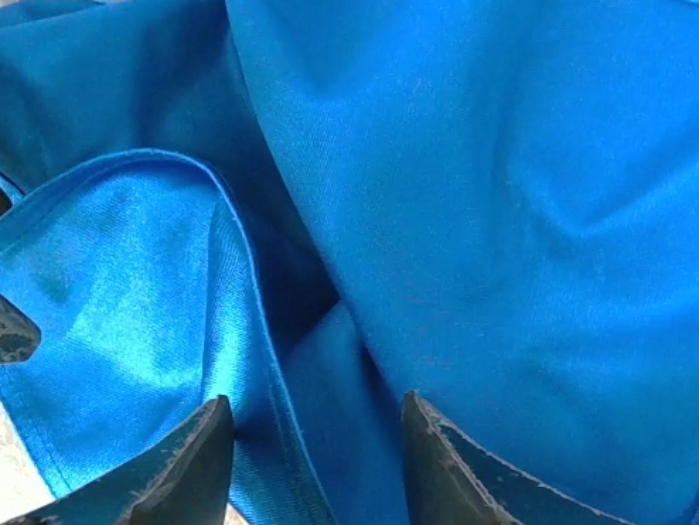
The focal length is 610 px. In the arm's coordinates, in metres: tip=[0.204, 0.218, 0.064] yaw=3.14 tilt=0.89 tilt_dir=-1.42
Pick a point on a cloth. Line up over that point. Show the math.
Cloth: pixel (548, 211)
Spot straight below the gripper: (316, 410)
Offset right in the picture ≈ 0.059 m
Offset up in the picture ≈ 0.052 m
Picture right, in the arm's axes = (cos(yaw), sin(yaw)) = (cos(3.14), sin(3.14)) = (-1.000, 0.002)
Picture up, in the arm's axes = (-sin(yaw), cos(yaw)) = (-0.002, -1.000)
Move = offset right × picture right + offset up × picture up = 0.059 × (-1.000, 0.002) + 0.052 × (-0.002, -1.000) = (-0.059, -0.052) m
New position = tip + move = (0.204, 0.218) + (-0.059, -0.052) = (0.145, 0.166) m
Distance to move = √((-0.059)² + (-0.052)²) = 0.079 m
Lined up before moving (within 0.02 m)? 0.079 ≥ 0.02, so no
